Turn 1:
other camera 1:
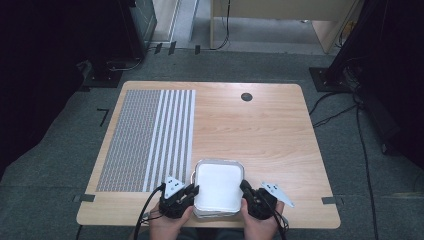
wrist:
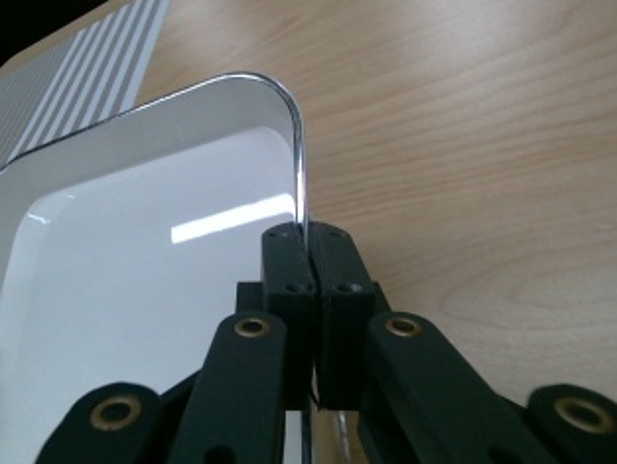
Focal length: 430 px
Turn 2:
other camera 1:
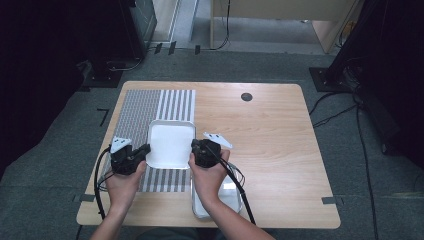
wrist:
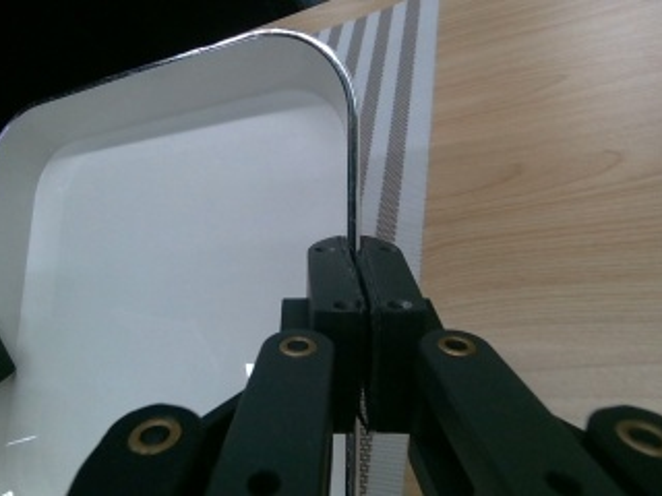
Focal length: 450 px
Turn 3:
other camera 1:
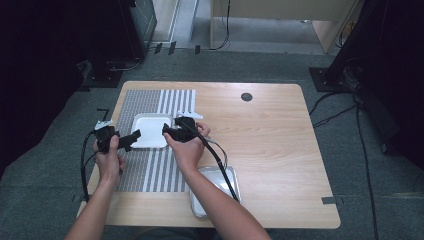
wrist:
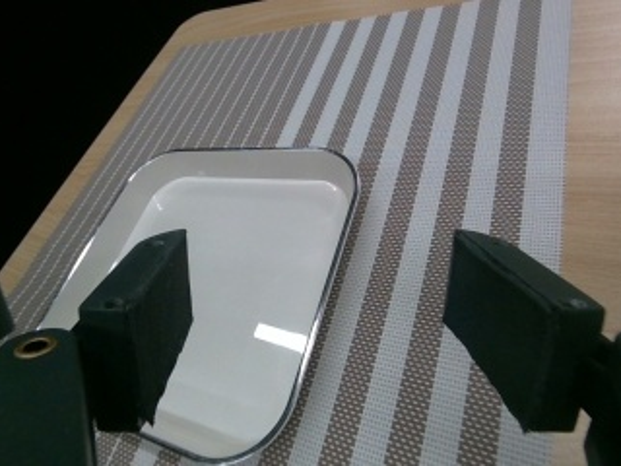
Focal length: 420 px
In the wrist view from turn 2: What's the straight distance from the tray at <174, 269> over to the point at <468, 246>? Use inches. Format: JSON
{"answer_in": 5.3}

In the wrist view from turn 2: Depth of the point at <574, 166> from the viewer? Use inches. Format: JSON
{"answer_in": 8.5}

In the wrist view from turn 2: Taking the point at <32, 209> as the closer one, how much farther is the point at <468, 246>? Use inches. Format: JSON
{"answer_in": 1.6}

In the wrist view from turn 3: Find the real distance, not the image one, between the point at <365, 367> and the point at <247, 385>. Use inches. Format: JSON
{"answer_in": 2.0}

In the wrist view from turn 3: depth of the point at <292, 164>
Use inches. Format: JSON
{"answer_in": 9.0}

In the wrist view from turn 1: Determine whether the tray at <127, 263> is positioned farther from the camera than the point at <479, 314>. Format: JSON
{"answer": true}

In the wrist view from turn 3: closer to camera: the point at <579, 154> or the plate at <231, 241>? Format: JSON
{"answer": "point at <579, 154>"}

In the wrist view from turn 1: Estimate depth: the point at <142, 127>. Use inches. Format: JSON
{"answer_in": 6.8}

